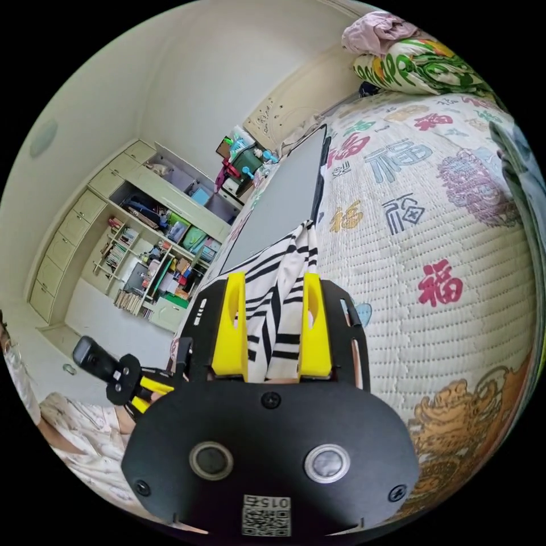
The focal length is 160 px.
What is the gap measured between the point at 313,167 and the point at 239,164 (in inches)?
70.81

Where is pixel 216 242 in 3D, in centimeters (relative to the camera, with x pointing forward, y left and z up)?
(282.2, 98.8, 65.0)

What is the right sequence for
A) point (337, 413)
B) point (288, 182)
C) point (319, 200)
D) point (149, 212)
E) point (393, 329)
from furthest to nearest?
1. point (149, 212)
2. point (288, 182)
3. point (319, 200)
4. point (393, 329)
5. point (337, 413)

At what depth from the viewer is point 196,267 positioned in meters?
2.47

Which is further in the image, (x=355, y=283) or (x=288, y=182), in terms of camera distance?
(x=288, y=182)

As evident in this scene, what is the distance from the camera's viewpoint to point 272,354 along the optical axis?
210 mm

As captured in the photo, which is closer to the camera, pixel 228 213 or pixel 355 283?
pixel 355 283

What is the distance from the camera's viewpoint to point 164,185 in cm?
216.2

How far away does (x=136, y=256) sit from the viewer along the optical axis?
2223 millimetres

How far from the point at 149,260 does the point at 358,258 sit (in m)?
3.02

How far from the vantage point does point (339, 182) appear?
322mm

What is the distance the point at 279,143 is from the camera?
5.162ft

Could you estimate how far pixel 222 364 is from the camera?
2.40 inches

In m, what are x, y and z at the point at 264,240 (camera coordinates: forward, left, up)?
(0.446, 0.018, 0.103)

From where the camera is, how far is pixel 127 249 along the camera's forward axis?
81.98 inches

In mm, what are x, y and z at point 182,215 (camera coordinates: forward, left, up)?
(2357, 1491, 1045)

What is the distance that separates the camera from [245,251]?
0.53 meters

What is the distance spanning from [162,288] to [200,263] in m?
0.79

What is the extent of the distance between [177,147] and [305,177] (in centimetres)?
293.0

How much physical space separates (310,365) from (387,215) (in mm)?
238

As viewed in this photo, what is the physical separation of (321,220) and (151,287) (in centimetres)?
265.1

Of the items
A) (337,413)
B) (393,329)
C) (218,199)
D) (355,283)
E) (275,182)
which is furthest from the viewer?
(218,199)

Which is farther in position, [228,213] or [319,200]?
[228,213]
